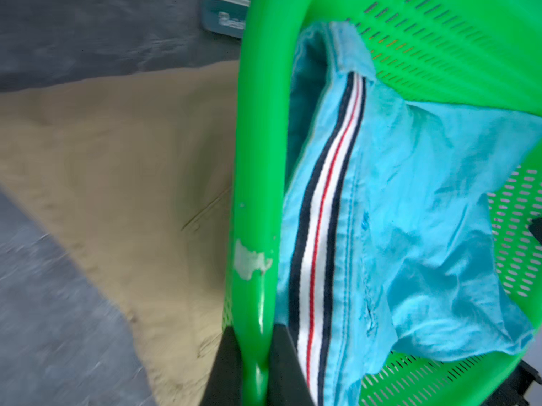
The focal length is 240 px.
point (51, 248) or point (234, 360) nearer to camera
point (234, 360)
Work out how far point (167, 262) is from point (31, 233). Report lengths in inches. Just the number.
3.7
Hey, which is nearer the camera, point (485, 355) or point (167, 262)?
point (167, 262)
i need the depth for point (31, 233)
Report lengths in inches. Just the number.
5.8
